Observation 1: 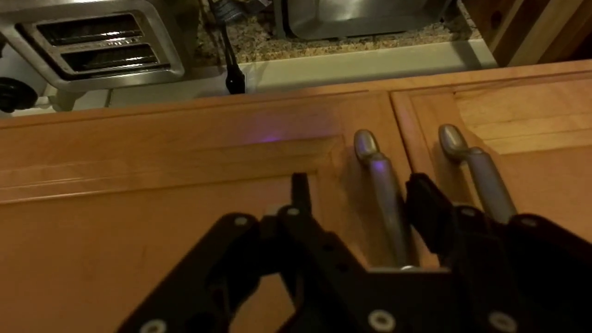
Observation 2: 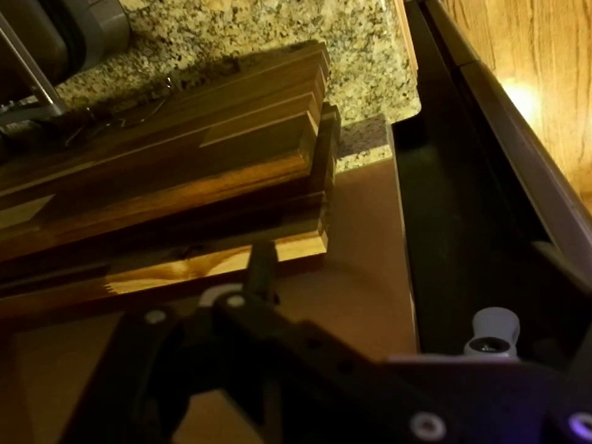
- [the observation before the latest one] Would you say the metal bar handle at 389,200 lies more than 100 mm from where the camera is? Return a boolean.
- True
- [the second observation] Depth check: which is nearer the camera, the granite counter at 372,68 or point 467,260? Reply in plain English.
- Between the granite counter at 372,68 and point 467,260, the lens is nearest to point 467,260.
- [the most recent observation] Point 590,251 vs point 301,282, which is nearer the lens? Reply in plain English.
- Out of point 590,251 and point 301,282, closest to the camera is point 590,251.
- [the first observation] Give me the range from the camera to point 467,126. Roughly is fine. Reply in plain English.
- Point 467,126 has a depth from the camera of 219 mm.
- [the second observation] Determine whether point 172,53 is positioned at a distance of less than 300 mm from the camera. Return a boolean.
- False
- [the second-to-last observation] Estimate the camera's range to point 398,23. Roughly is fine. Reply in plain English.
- Point 398,23 lies at roughly 606 mm from the camera.
